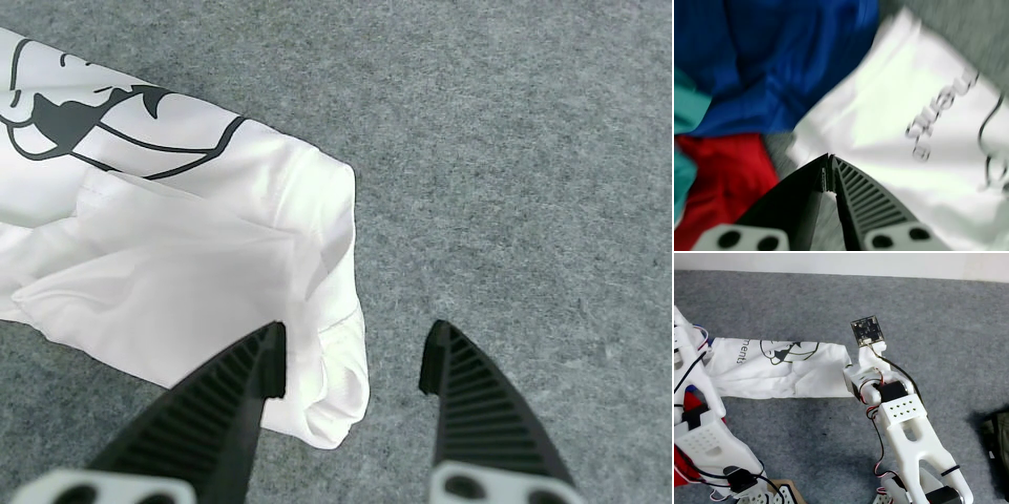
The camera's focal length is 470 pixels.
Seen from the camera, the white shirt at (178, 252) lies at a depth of 0.174 metres.
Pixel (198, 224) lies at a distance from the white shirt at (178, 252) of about 0.012 metres.
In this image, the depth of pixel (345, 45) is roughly 0.261 metres.
